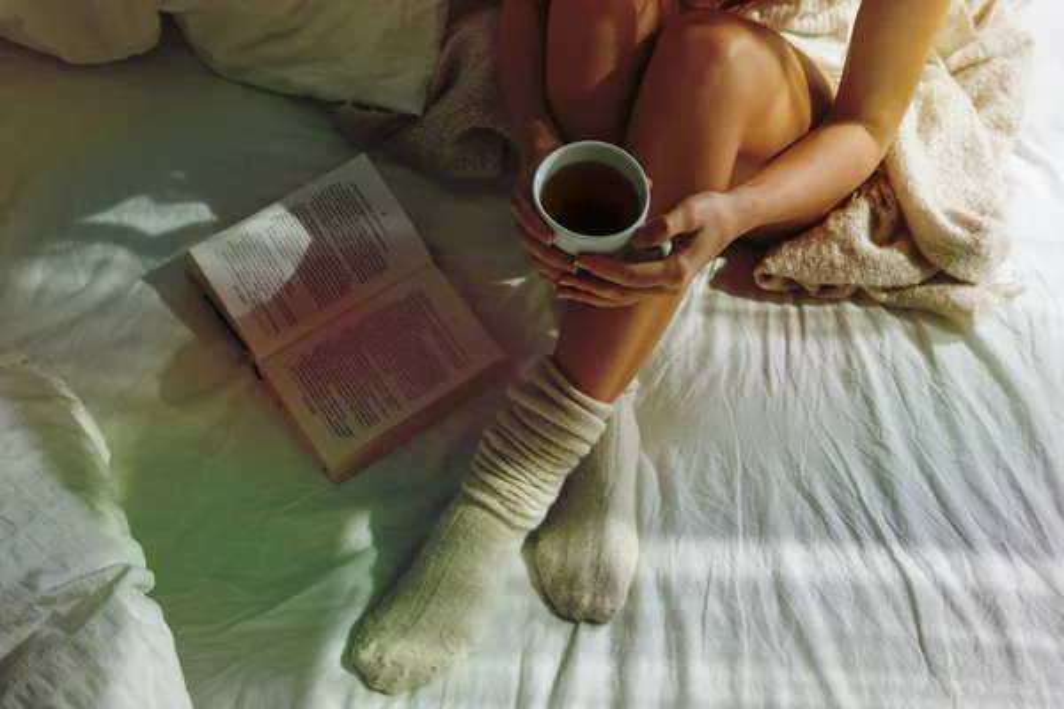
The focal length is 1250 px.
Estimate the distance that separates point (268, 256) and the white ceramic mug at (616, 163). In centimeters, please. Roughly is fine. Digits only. 41
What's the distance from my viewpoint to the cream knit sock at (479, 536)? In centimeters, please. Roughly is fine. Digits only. 104
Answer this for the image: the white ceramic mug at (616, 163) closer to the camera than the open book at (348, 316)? yes
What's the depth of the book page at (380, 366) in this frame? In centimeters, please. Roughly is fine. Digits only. 112
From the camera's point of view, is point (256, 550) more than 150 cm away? no
